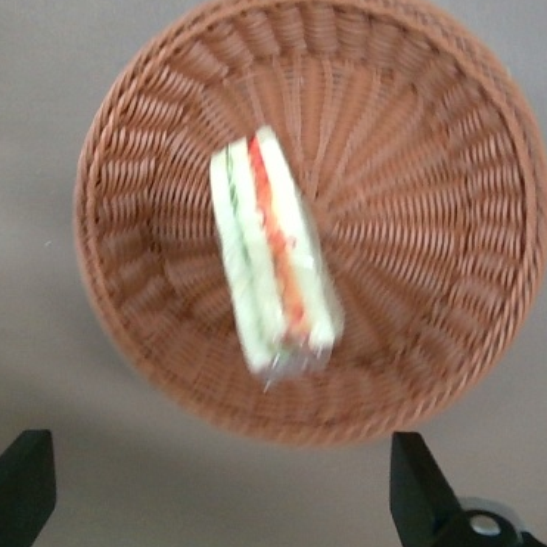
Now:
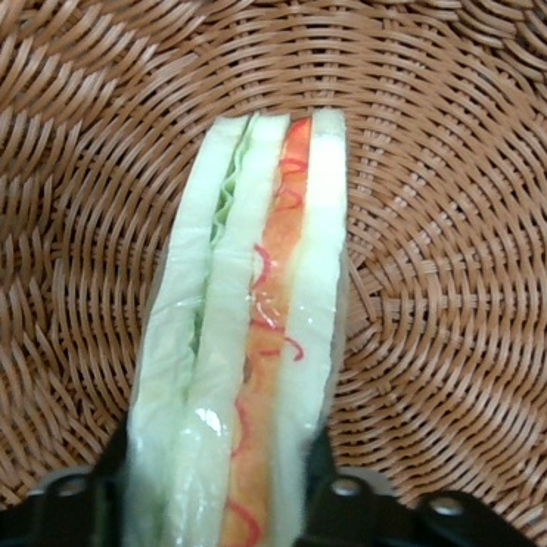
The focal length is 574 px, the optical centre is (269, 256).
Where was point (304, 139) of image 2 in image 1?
[257, 147]
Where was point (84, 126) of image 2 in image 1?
[148, 188]
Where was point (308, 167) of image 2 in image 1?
[264, 161]
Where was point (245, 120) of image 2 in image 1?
[225, 150]
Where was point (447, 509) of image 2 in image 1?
on the gripper
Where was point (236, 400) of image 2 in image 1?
[269, 274]
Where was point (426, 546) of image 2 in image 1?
on the gripper
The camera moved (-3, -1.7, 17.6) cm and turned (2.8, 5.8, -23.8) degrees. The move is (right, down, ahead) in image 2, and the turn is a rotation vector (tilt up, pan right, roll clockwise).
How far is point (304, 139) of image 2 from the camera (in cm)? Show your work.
Match in image 1: (257, 147)
Lens distortion: small
Corrected for the turn = (257, 147) rotated by (-2.8, -5.8, 23.8) degrees = (240, 167)
Disparity in x = 240 - 304 = -64 px
Pixels from centre = 240 - 269 = -29 px
Depth = (focal length · move right - pixels from centre · move ahead) / disparity = (574 · (-3) - (-29) · 17.6) / (-64) = (-1722 - (-510.4)) / (-64) = -1211.6 / (-64) = 18.9 cm
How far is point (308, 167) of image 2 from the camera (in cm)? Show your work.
Match in image 1: (264, 161)
Lens distortion: small
Corrected for the turn = (264, 161) rotated by (-2.8, -5.8, 23.8) degrees = (241, 183)
Disparity in x = 241 - 308 = -67 px
Pixels from centre = 241 - 269 = -28 px
Depth = (focal length · move right - pixels from centre · move ahead) / disparity = (574 · (-3) - (-28) · 17.6) / (-67) = (-1722 - (-492.8)) / (-67) = -1229.2 / (-67) = 18.3 cm
